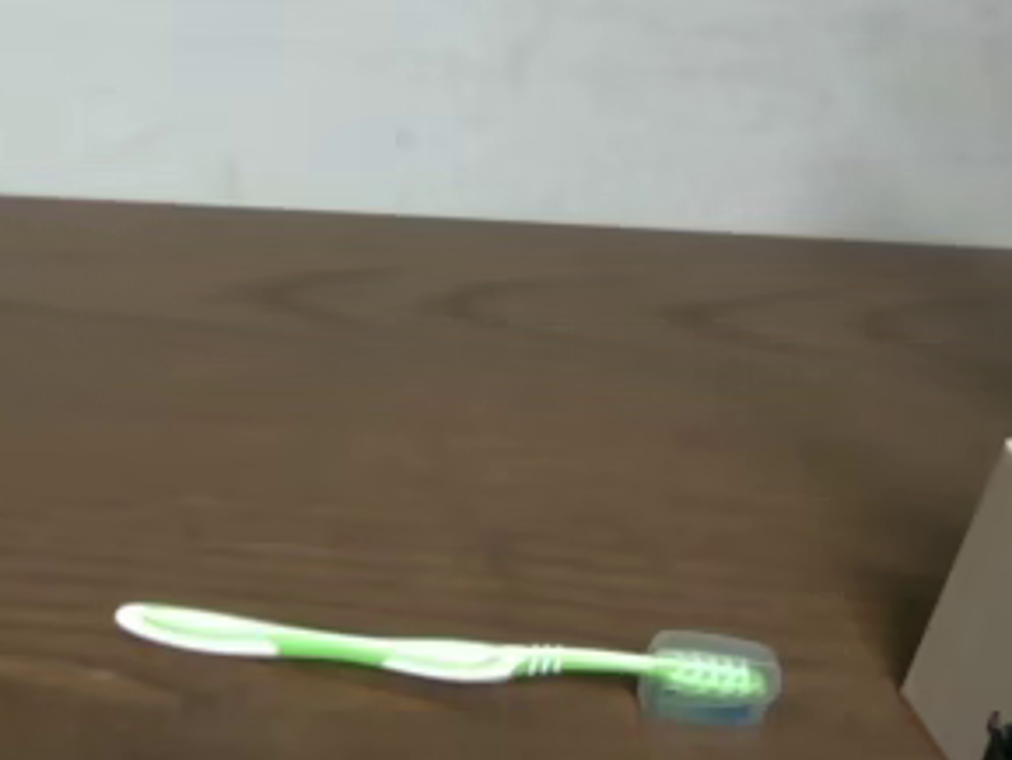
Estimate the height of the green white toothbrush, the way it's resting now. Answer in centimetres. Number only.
2
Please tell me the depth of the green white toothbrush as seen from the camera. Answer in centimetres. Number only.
31
